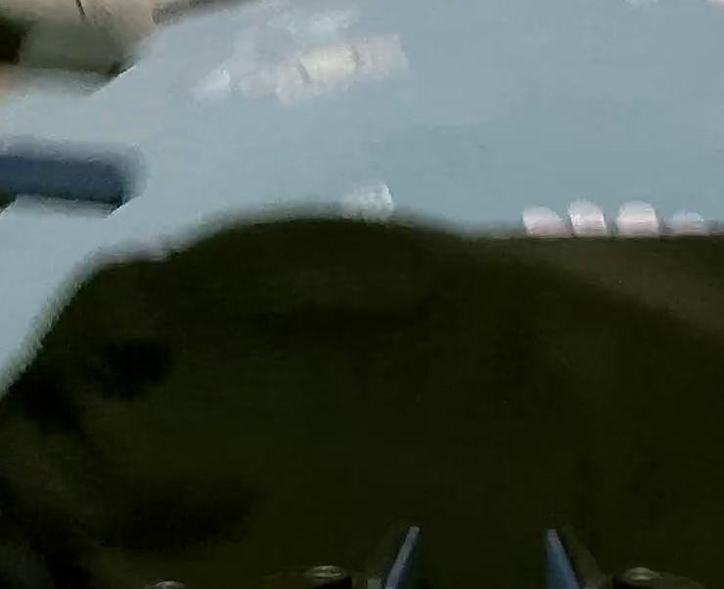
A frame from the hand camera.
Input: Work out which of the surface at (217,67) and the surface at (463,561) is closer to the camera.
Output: Should be the surface at (463,561).
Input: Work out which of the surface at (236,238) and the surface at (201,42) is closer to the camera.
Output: Should be the surface at (236,238).
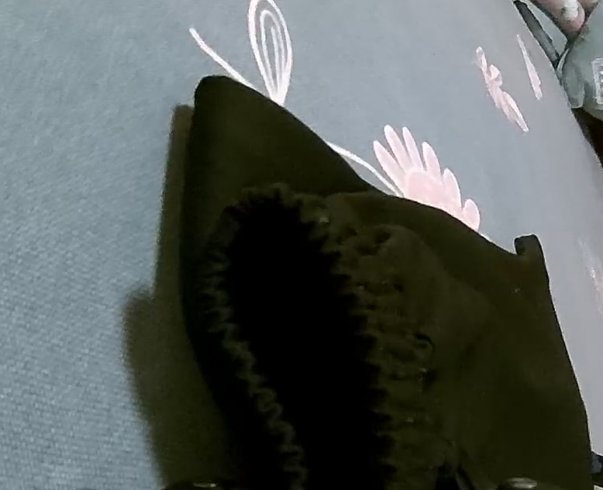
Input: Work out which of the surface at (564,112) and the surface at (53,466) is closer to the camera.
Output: Should be the surface at (53,466).
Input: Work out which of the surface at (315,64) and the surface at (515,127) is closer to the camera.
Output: Should be the surface at (315,64).
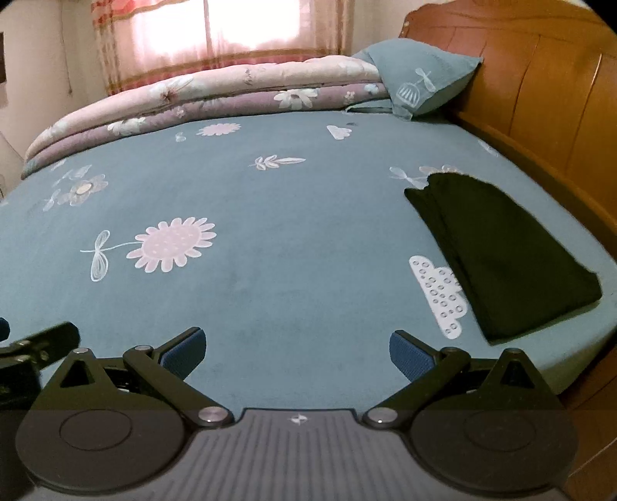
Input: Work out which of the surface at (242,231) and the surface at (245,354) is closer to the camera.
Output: Should be the surface at (245,354).
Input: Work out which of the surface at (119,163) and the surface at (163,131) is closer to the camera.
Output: Should be the surface at (119,163).
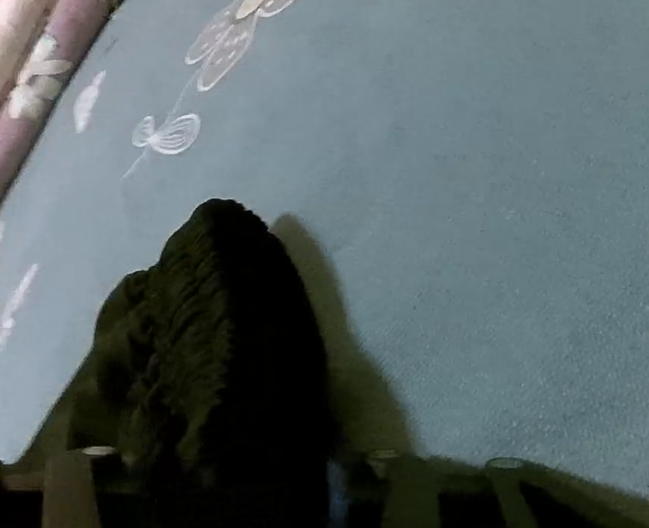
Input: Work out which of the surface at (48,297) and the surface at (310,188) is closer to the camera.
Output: Should be the surface at (310,188).
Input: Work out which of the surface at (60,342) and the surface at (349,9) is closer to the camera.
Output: Should be the surface at (349,9).
